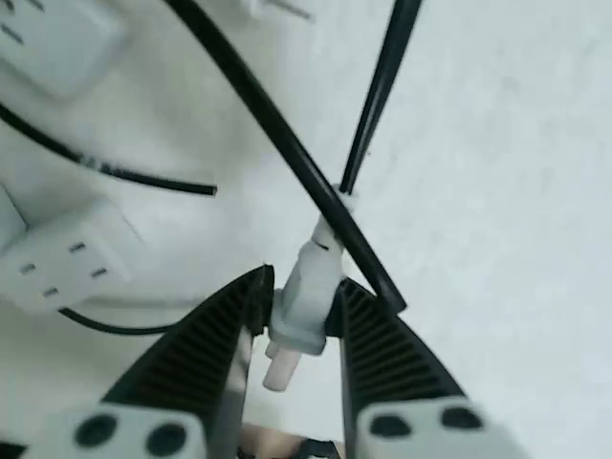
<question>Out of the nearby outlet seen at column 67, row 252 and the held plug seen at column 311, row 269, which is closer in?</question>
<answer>Looks like the held plug.</answer>
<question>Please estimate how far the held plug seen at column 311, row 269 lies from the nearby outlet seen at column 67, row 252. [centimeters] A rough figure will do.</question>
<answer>Roughly 10 centimeters.</answer>
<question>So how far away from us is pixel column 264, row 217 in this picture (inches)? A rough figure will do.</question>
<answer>Looks like 6 inches.</answer>
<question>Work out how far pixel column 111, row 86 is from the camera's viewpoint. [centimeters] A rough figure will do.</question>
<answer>I'd estimate 14 centimeters.</answer>
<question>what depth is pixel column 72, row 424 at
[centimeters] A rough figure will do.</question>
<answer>Approximately 7 centimeters.</answer>
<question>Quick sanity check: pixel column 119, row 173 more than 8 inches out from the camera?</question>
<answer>No</answer>
